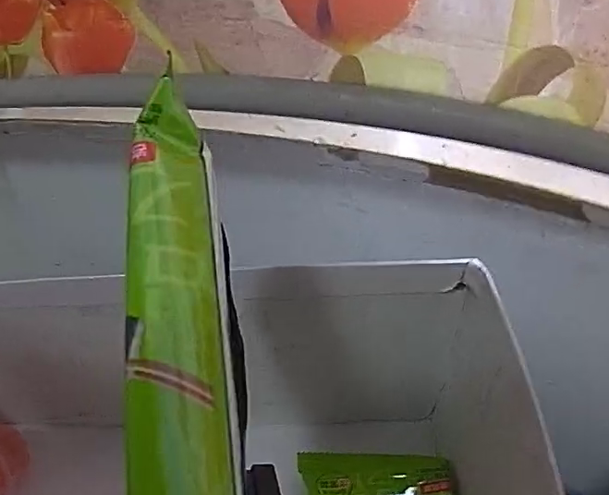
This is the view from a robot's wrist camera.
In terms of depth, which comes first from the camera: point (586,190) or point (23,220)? point (586,190)
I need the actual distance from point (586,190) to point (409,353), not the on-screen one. about 0.131 m
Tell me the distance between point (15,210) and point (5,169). about 0.039 m
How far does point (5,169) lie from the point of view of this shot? about 0.401 m
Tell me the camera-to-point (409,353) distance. about 0.269 m
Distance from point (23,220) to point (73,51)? about 0.220 m
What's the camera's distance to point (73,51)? about 0.259 m
